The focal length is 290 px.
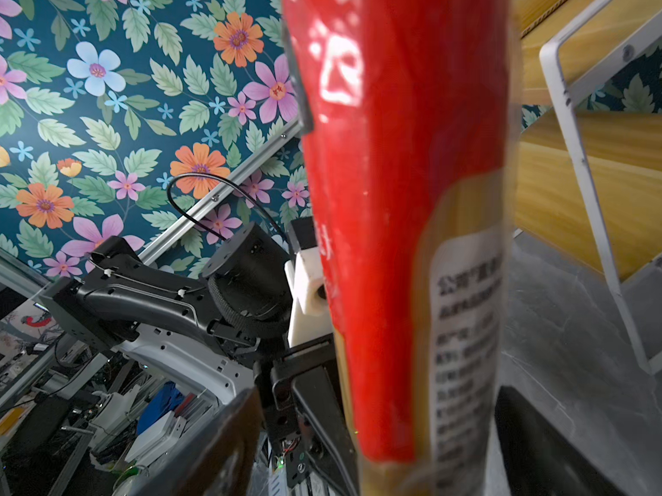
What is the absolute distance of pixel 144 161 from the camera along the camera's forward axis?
70.1cm

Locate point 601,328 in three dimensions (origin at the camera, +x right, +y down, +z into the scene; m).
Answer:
(0.350, 0.099, 0.330)

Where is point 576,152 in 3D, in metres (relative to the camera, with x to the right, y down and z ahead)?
(0.154, -0.056, 0.159)

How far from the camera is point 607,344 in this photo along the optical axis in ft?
1.034

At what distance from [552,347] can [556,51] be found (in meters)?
0.369

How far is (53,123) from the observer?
65.3cm

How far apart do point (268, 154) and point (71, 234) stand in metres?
0.443

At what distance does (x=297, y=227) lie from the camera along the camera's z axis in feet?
0.531

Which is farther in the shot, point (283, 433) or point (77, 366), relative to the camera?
point (77, 366)

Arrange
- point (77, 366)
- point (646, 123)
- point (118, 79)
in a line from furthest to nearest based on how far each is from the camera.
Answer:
1. point (77, 366)
2. point (118, 79)
3. point (646, 123)

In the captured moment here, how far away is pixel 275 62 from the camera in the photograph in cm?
68.4

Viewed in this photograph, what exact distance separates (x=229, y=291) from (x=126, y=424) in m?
1.340

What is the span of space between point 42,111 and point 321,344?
2.509ft

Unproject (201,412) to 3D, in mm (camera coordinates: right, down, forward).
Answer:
(-360, 439, 916)

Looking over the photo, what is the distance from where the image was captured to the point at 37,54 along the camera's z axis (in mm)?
618

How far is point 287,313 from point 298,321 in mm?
66

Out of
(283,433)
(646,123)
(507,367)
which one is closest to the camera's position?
(283,433)

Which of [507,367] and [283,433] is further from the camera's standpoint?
[507,367]

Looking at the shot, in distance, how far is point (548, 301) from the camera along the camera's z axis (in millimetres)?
400

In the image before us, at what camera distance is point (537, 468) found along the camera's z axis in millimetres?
59

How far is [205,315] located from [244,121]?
522 mm

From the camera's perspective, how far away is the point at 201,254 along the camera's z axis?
0.789m

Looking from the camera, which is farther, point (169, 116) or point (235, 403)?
point (169, 116)
